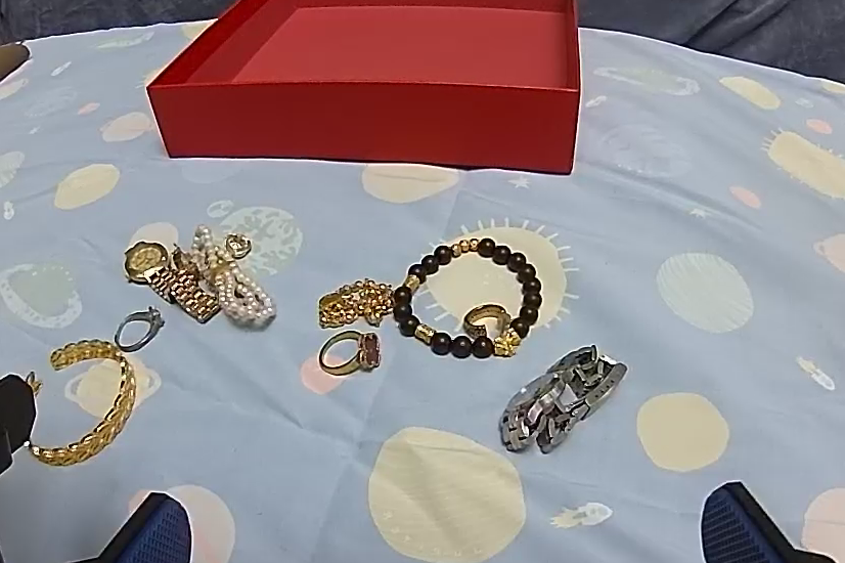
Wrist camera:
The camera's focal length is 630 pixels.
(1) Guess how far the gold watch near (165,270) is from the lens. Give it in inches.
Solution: Approx. 11in
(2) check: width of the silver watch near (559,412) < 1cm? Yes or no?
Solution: No
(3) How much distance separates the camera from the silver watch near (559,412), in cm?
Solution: Approx. 22cm
